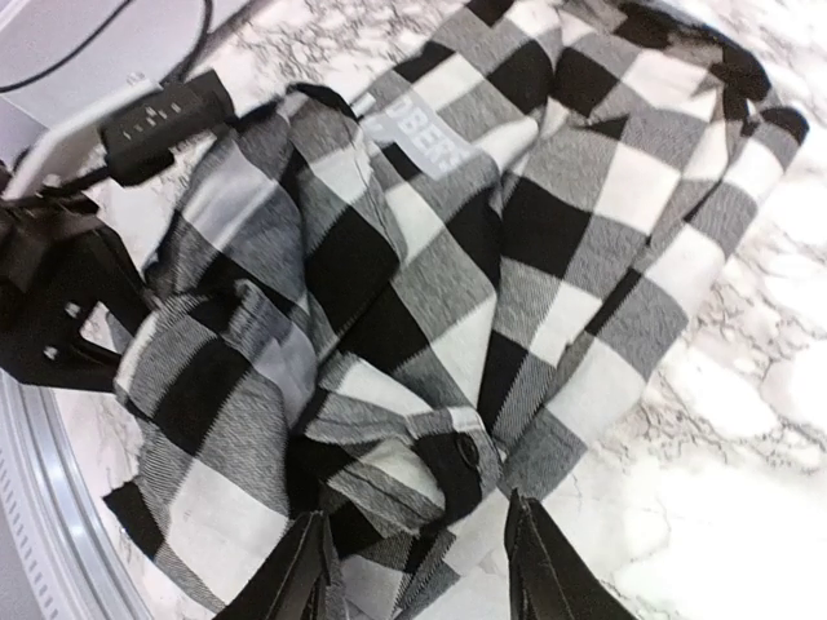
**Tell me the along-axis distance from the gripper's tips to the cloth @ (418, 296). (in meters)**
0.106 m.

